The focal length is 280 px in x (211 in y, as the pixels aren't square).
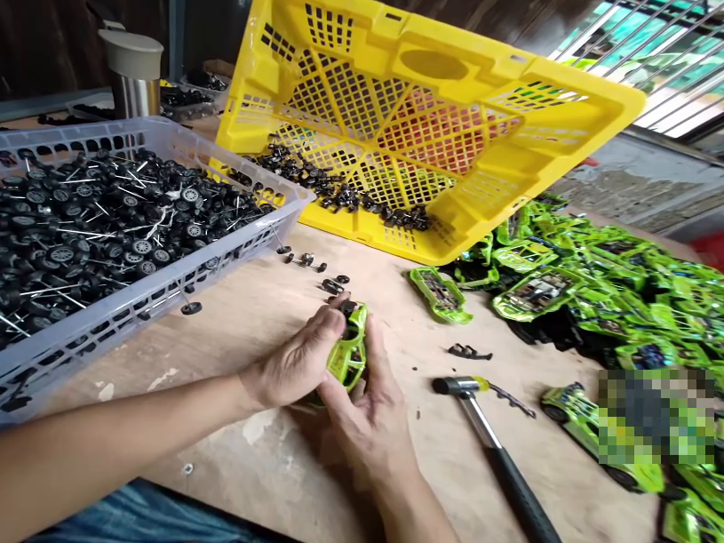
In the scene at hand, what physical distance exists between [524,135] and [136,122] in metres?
0.594

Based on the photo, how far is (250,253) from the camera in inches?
13.64

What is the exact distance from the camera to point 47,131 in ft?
0.643

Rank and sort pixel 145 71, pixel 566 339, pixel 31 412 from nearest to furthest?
pixel 31 412 < pixel 145 71 < pixel 566 339

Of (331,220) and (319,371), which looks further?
(331,220)

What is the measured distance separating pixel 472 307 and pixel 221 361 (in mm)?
427

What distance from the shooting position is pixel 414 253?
0.551 m

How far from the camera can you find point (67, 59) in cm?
74.9

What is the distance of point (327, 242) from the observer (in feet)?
1.604

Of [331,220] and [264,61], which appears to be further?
[331,220]

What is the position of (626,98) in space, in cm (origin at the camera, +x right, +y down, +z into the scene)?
(27.6, -25.6, 38.6)

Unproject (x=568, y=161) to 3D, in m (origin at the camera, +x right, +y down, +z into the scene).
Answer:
(0.250, -0.191, 0.437)

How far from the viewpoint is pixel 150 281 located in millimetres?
163

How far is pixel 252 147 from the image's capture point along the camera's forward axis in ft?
1.628

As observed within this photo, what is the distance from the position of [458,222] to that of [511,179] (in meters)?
0.107

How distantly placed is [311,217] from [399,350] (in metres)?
0.308

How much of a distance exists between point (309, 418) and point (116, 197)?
1.299 feet

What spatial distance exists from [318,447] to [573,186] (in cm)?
254.9

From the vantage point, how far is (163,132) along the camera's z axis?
31.5cm

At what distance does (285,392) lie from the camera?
20.5 centimetres

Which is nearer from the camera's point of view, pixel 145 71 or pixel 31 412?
pixel 31 412

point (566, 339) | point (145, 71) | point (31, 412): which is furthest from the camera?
point (566, 339)

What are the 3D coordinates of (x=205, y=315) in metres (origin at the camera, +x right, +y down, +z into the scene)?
(-0.181, 0.070, 0.295)
